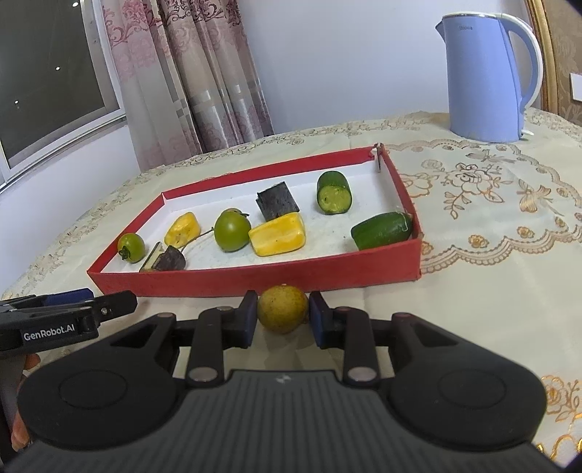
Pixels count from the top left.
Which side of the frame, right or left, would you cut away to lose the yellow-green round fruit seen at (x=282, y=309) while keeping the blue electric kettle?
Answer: left
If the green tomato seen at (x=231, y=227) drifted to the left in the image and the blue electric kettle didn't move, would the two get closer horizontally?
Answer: no
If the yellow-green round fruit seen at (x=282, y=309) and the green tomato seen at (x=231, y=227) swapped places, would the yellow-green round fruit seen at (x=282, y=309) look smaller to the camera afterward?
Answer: yes
